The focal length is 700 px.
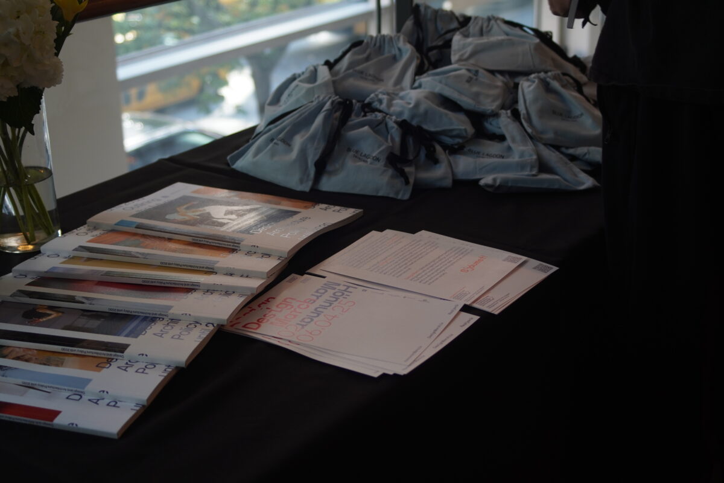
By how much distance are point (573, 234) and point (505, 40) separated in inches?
24.7

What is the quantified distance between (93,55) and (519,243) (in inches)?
50.0

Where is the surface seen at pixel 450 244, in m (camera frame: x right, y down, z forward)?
(0.14, 0.01, 1.13)

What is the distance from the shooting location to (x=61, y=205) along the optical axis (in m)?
1.33

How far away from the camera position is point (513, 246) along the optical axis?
1.14 meters

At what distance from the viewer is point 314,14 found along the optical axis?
11.5 feet

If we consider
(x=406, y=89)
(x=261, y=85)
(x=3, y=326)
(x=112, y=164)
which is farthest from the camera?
(x=261, y=85)

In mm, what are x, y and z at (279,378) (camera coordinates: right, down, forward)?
(-98, 162, 821)

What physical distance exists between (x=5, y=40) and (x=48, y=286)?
333mm

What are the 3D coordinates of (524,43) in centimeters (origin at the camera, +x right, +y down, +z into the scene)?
(37, -45, 159)

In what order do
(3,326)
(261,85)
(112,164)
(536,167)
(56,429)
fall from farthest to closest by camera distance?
(261,85)
(112,164)
(536,167)
(3,326)
(56,429)

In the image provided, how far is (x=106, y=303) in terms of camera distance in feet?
3.02

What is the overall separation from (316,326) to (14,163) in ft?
1.77

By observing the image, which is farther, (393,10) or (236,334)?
(393,10)

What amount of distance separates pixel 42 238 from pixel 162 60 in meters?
1.87

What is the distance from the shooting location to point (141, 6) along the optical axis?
1.60m

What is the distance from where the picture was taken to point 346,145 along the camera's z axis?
1423 mm

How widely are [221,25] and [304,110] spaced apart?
196 cm

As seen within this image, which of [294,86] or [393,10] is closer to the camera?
[294,86]

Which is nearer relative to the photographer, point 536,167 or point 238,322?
point 238,322

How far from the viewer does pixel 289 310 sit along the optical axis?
0.95 metres

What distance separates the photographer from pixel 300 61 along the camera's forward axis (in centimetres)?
351

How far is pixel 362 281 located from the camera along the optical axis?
1016 millimetres
